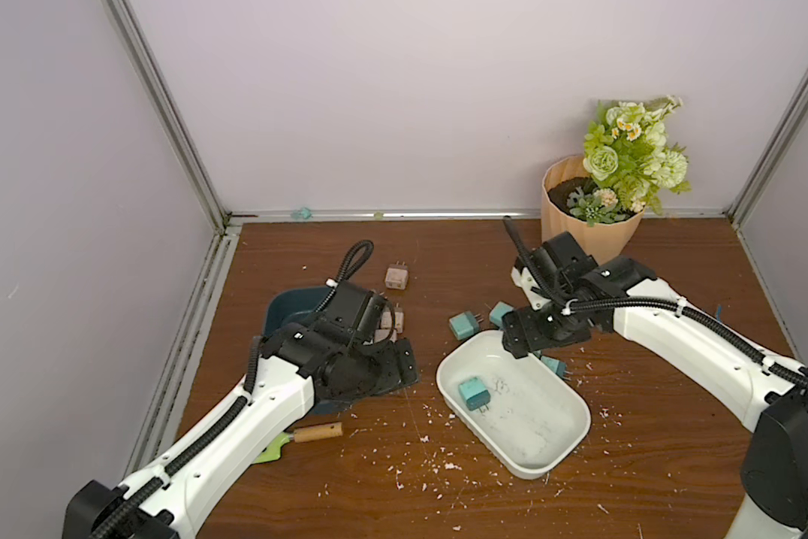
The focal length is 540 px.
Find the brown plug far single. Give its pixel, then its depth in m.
(396, 275), 1.100 m
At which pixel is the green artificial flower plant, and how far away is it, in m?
(630, 163), 0.934 m
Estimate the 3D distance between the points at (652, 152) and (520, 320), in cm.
38.7
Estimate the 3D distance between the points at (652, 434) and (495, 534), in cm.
31.4
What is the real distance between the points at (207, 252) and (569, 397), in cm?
86.1
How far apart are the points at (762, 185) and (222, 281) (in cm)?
116.1
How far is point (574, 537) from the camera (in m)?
0.81
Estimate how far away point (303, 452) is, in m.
0.90
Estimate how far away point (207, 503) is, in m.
0.46
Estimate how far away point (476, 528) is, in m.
0.82
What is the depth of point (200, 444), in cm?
46.7
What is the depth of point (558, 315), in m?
0.72
